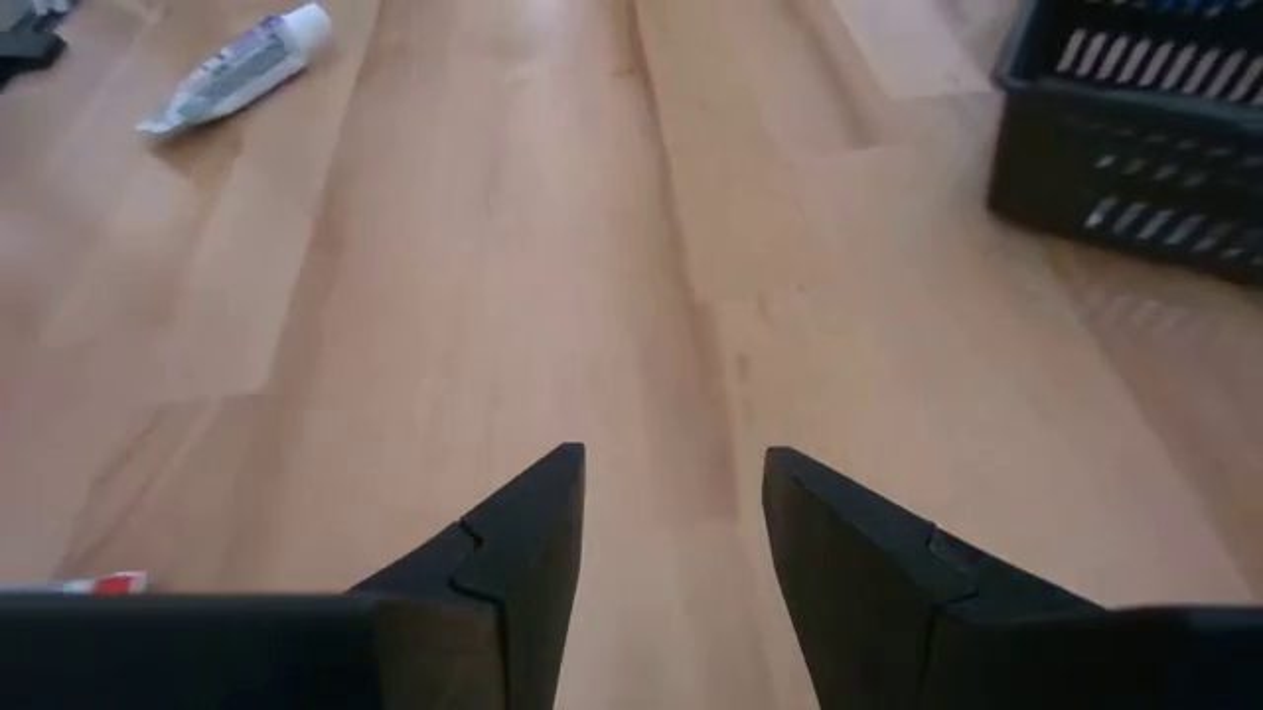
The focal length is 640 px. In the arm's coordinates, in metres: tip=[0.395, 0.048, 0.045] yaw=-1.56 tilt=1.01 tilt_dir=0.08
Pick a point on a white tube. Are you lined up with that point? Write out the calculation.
White tube: at (269, 52)
Spot straight below the gripper: (695, 579)
Gap right in the picture ≈ -0.181 m
Gap up in the picture ≈ 0.239 m
Picture right, in the arm's axes = (cos(yaw), sin(yaw)) = (cos(-1.56), sin(-1.56)) = (0.011, -1.000)
Picture up, in the arm's axes = (-sin(yaw), cos(yaw)) = (1.000, 0.011)
Move = gap right × picture right + gap up × picture up = -0.181 × (0.011, -1.000) + 0.239 × (1.000, 0.011) = (0.237, 0.184) m
New position = tip + move = (0.395, 0.048) + (0.237, 0.184) = (0.632, 0.232) m
Distance to move = √(0.237² + 0.184²) = 0.300 m
Lined up (within 0.02 m)? 0.300 ≥ 0.02, so no
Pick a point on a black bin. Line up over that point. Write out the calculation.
Black bin: at (1129, 75)
Spot straight below the gripper: (695, 579)
Gap right in the picture ≈ 0.172 m
Gap up in the picture ≈ 0.176 m
Picture right, in the arm's axes = (cos(yaw), sin(yaw)) = (cos(-1.56), sin(-1.56)) = (0.011, -1.000)
Picture up, in the arm's axes = (-sin(yaw), cos(yaw)) = (1.000, 0.011)
Move = gap right × picture right + gap up × picture up = 0.172 × (0.011, -1.000) + 0.176 × (1.000, 0.011) = (0.178, -0.170) m
New position = tip + move = (0.395, 0.048) + (0.178, -0.170) = (0.573, -0.122) m
Distance to move = √(0.178² + (-0.170)²) = 0.246 m
Already lined up (within 0.02 m)? 0.246 ≥ 0.02, so no
